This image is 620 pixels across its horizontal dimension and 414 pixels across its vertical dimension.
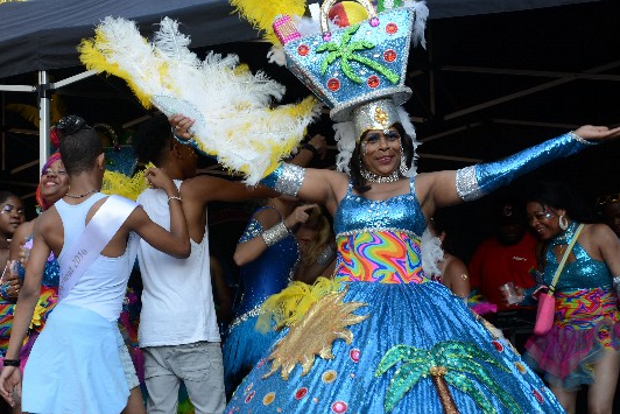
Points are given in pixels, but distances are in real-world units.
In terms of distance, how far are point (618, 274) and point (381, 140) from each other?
6.41 feet

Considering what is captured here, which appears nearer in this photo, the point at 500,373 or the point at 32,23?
the point at 500,373

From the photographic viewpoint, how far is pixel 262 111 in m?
4.25

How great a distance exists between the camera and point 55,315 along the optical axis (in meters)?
4.08

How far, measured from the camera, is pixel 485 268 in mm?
7532

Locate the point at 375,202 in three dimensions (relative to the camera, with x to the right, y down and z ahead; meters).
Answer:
(0.25, -0.02, 4.06)

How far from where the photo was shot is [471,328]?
3.81 metres

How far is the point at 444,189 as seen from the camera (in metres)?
4.12

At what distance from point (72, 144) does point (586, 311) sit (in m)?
2.88

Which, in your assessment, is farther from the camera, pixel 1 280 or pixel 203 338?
pixel 1 280

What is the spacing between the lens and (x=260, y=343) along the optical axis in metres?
4.90

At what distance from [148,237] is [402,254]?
1.00 metres

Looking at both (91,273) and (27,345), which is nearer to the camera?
(91,273)

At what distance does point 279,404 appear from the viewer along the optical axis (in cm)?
362

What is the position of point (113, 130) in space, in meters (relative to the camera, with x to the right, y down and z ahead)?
(-1.12, -0.44, 5.89)

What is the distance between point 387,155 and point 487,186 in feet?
1.31

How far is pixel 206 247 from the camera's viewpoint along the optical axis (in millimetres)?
4569

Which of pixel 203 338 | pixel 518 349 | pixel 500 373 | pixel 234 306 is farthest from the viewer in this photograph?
pixel 518 349

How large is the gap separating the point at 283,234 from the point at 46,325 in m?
1.23

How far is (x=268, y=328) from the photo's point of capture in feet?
15.4

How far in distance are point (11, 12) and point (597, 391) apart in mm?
5478

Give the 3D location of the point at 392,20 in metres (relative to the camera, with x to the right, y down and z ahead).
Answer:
(0.32, -0.73, 4.20)

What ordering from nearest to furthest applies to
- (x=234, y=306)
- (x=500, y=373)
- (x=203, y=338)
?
1. (x=500, y=373)
2. (x=203, y=338)
3. (x=234, y=306)
